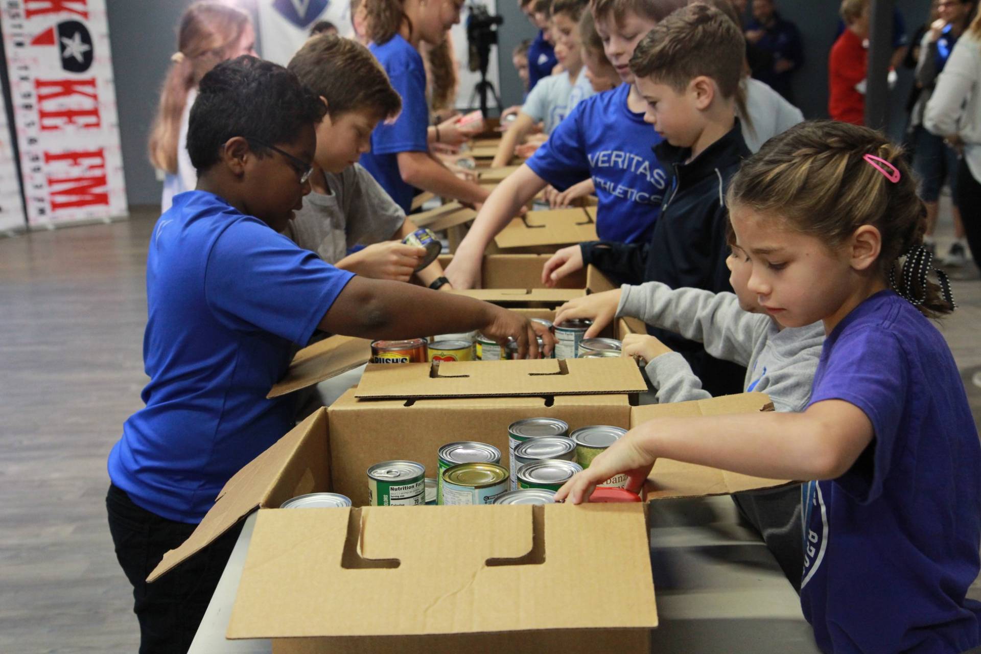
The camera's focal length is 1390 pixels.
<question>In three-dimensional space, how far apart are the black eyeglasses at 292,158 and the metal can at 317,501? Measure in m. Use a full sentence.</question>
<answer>The straight-line distance between the black eyeglasses at 292,158 and the metal can at 317,501 is 0.57 m.</answer>
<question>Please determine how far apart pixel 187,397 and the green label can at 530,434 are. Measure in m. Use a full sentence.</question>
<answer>As the crow flies, pixel 187,397 to the green label can at 530,434 is 0.48 m.</answer>
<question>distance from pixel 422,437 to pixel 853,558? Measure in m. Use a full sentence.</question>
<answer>The 3D distance between pixel 422,437 and pixel 853,558 comes to 0.58 m.</answer>
